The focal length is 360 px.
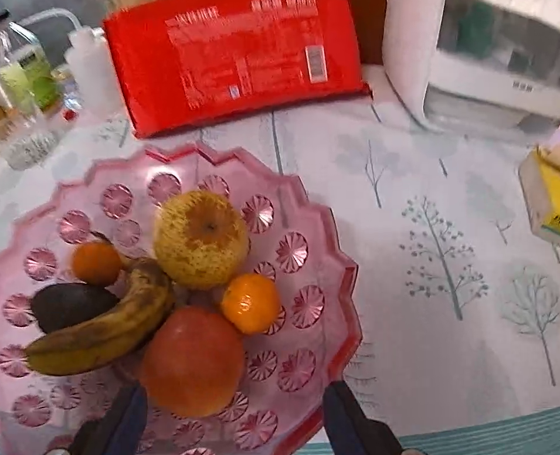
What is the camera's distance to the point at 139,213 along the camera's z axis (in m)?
0.29

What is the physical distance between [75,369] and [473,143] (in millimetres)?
481

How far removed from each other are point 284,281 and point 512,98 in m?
0.35

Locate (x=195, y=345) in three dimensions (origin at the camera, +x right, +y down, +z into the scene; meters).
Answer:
(-0.048, 0.067, 0.191)

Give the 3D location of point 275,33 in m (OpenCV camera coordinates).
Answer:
(0.001, -0.218, 0.357)

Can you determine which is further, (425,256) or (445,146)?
(445,146)

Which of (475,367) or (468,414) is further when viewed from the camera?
(475,367)

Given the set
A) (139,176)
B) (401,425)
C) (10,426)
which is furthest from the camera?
(139,176)

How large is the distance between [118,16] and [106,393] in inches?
14.17

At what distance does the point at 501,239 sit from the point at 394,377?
19.4 centimetres

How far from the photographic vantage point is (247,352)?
0.769ft

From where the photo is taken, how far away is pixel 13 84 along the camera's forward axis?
39.3cm

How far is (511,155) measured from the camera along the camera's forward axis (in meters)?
0.41

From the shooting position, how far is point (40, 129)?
1.268 ft

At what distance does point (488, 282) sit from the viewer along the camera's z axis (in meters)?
0.29

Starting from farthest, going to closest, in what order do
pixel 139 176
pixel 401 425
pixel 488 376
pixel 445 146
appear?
1. pixel 445 146
2. pixel 139 176
3. pixel 488 376
4. pixel 401 425

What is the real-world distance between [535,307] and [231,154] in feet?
1.02

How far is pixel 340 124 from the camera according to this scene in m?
0.42

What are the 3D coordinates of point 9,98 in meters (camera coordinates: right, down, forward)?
(-0.426, -0.240, 0.439)

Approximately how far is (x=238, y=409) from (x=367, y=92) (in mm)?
418

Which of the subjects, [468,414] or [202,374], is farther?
[468,414]

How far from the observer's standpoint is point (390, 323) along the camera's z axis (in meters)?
0.27

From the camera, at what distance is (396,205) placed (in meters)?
0.34
